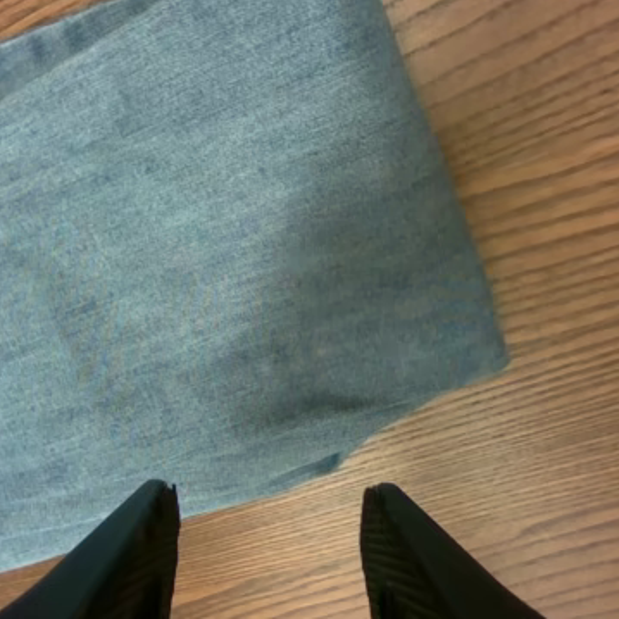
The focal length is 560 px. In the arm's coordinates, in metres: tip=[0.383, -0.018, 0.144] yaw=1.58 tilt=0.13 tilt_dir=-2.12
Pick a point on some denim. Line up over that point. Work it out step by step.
Denim: pixel (102, 271)
Where the gripper would land: (310, 264)
Gap right in the image ≈ -0.092 m
Gap up in the image ≈ -0.007 m
Image right, in the arm's axes = (cos(yaw), sin(yaw)) = (cos(1.58), sin(1.58)) = (-0.009, 1.000)
Image up, in the arm's axes = (-sin(yaw), cos(yaw)) = (-1.000, -0.009)
Move = gap right × image right + gap up × image up = -0.092 × (-0.009, 1.000) + (-0.007) × (-1.000, -0.009) = (0.008, -0.092) m
New position = tip + move = (0.383, -0.018) + (0.008, -0.092) = (0.391, -0.110) m
Distance to move = √(0.008² + (-0.092)²) = 0.092 m
Lined up before moving (within 0.02 m)? 0.092 ≥ 0.02, so no
